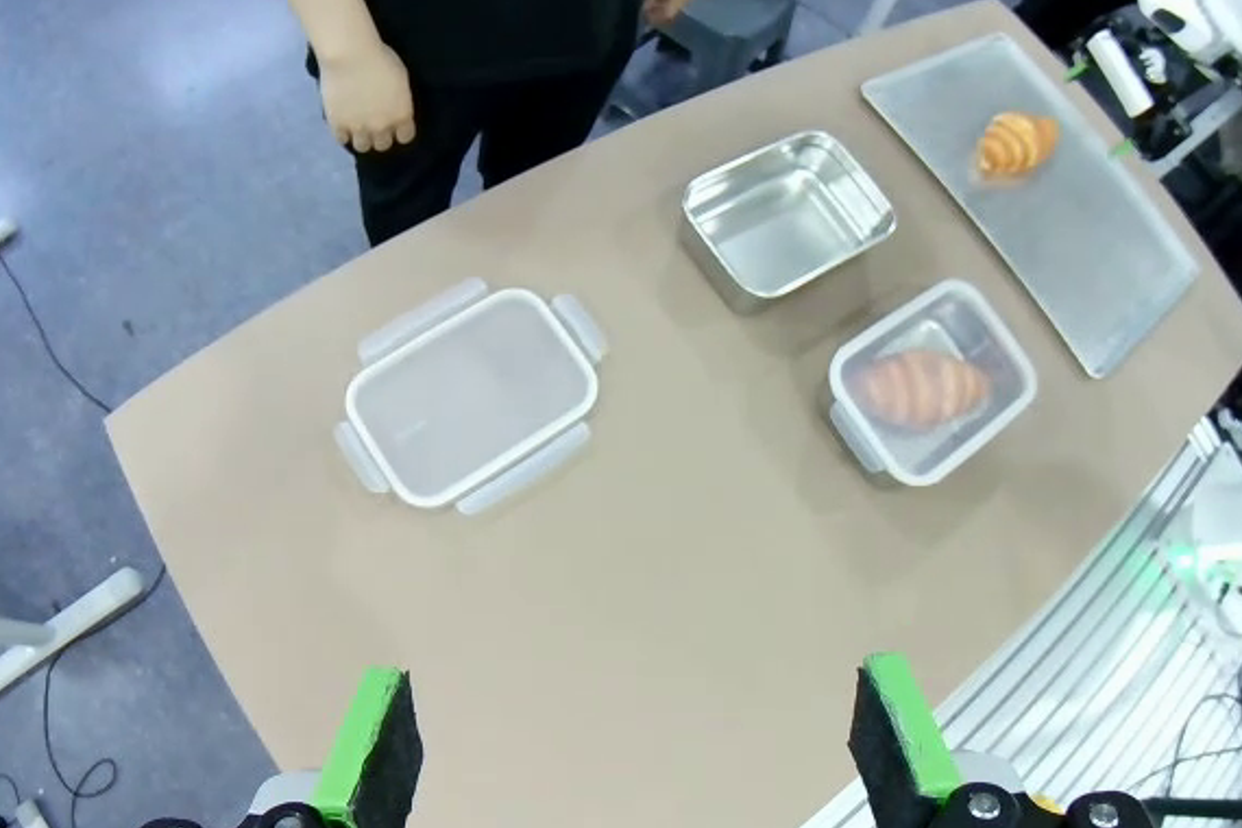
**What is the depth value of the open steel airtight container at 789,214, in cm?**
72.4 centimetres

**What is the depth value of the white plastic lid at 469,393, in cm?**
62.2 centimetres

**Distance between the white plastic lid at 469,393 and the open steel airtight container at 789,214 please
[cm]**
35.0 centimetres

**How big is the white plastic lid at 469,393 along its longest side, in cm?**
18.6 centimetres

